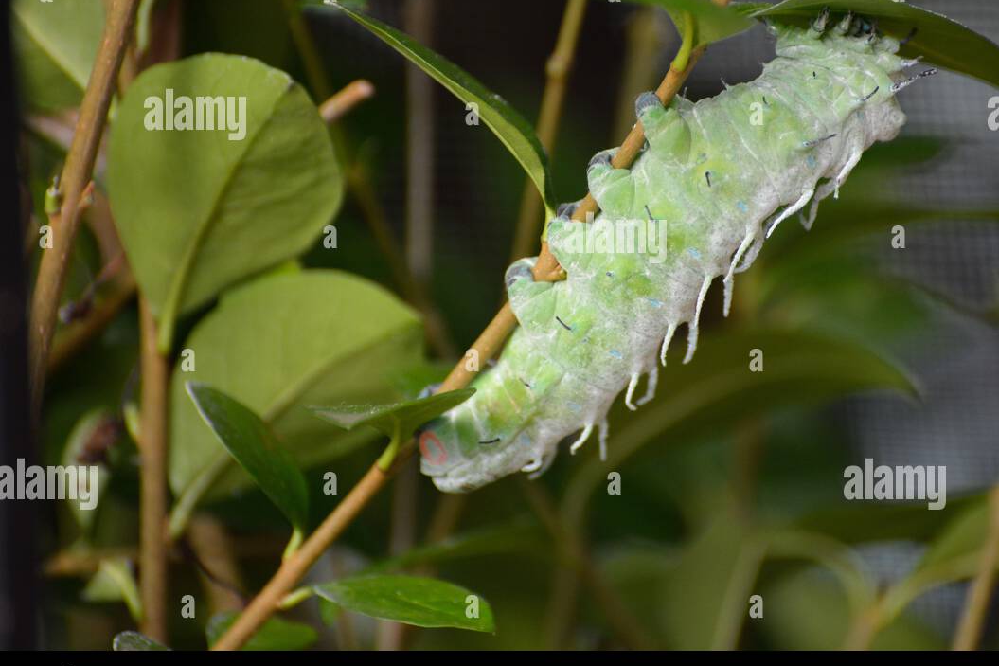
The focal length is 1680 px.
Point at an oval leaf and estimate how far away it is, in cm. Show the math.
Pixel: (216, 177)
Endpoints: (164, 350), (267, 66)
Span in pixels = √((267 - 164)² + (350 - 66)²) = 302 px
True span ≈ 5.3 cm
Depth = focal length × true span / span in pixels = 1680 × 5.3 / 302 = 29.5 cm
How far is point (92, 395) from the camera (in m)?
0.353
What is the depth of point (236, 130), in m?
0.288
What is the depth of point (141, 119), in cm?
29.0
